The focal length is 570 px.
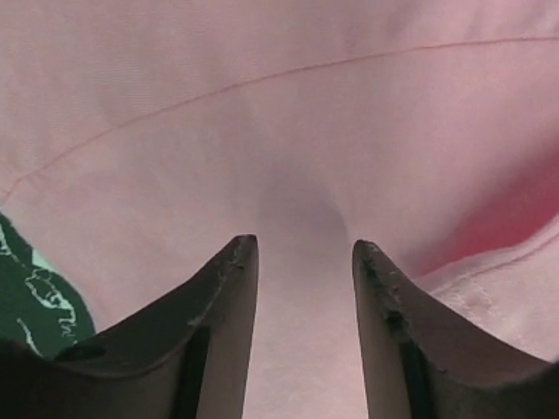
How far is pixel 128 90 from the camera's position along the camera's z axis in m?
0.157

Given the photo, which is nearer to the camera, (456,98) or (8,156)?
(456,98)

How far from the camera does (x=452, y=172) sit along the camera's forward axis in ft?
0.497

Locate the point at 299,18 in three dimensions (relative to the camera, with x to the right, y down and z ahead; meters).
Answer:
(0.005, -0.049, 0.143)

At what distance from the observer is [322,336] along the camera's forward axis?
178mm

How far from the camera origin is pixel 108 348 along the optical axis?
3.04 inches

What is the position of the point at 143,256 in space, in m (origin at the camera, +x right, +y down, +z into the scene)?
(-0.042, 0.014, 0.178)

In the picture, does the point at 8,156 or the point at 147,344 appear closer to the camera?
the point at 147,344

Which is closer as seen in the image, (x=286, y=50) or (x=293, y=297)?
(x=286, y=50)

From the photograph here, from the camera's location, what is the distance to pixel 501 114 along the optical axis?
0.143m

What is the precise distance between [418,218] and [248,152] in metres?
0.051

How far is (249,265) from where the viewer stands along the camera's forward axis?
12.0 centimetres

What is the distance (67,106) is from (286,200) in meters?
0.067

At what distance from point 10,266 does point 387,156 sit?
0.430 feet

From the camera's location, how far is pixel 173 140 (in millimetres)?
162

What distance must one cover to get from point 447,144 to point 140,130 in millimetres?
86

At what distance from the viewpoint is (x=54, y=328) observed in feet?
0.662

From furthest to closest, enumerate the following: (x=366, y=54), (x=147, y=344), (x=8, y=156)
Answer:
(x=8, y=156) → (x=366, y=54) → (x=147, y=344)

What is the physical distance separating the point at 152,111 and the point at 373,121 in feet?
0.202

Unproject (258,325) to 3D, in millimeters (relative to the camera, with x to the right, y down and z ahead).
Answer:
(-6, 36, 179)

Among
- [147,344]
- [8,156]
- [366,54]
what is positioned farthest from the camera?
[8,156]

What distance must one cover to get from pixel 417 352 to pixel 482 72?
0.299 ft

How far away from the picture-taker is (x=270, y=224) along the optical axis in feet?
0.546
